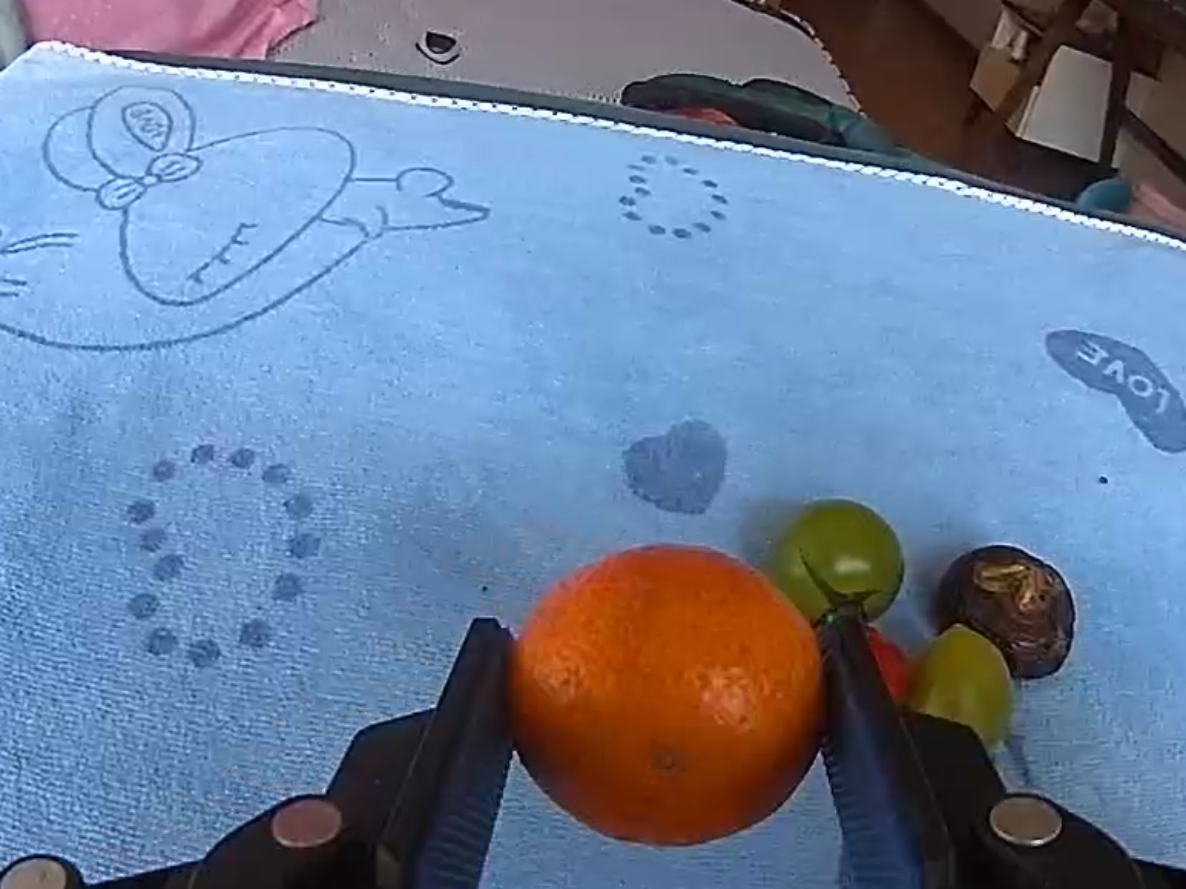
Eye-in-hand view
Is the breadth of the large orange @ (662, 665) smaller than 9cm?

Yep.

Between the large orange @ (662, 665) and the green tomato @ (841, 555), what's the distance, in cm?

13.5

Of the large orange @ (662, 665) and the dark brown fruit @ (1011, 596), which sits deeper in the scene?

dark brown fruit

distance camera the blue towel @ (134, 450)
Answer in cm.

22.5

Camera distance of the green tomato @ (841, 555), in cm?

22.9

